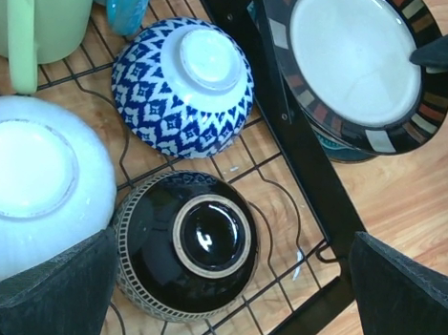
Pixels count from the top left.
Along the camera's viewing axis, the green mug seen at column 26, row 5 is 21.9 centimeters out.
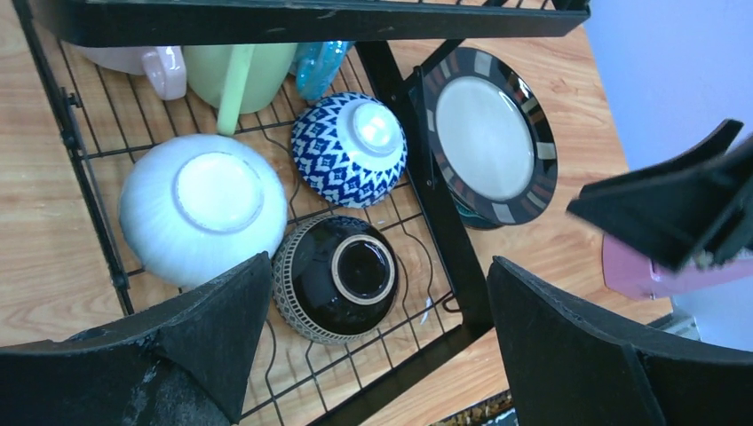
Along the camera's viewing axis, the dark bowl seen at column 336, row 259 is 28.1 centimeters out.
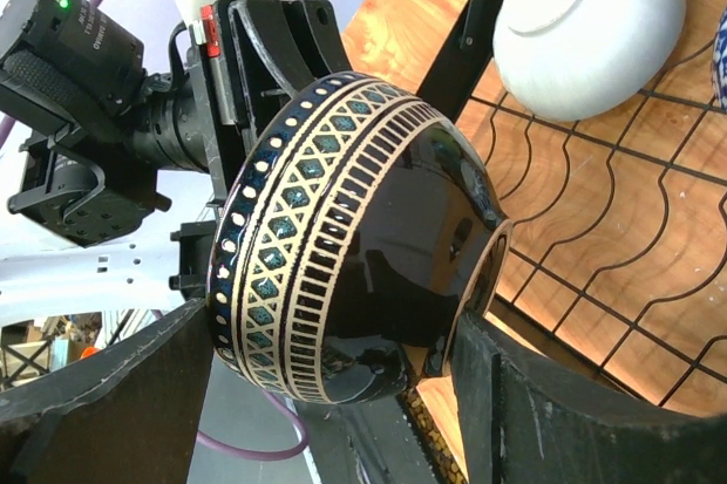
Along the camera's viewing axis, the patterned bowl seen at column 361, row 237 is 12.4 centimeters out.
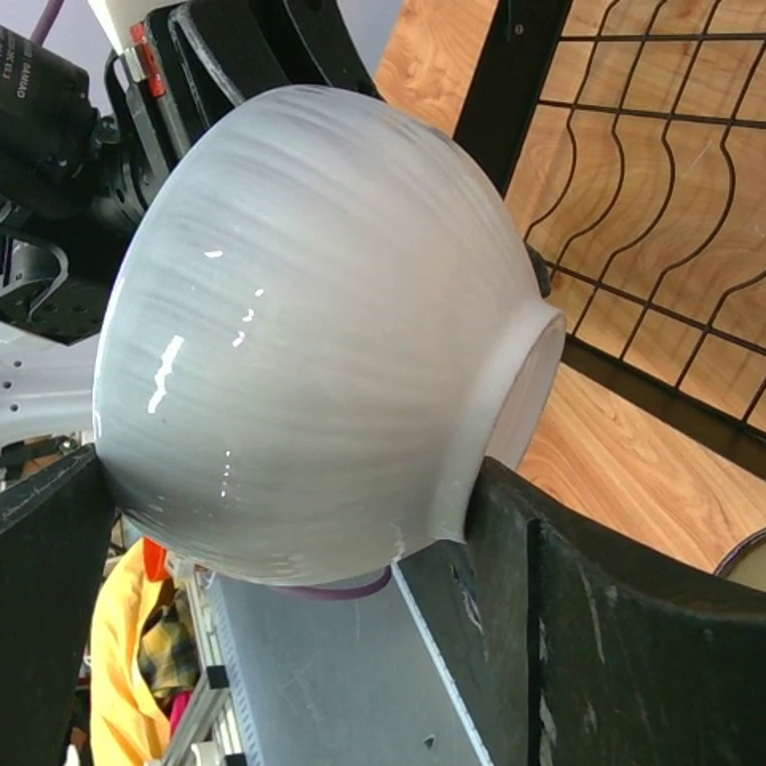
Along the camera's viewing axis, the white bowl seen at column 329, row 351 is 11.9 centimeters out.
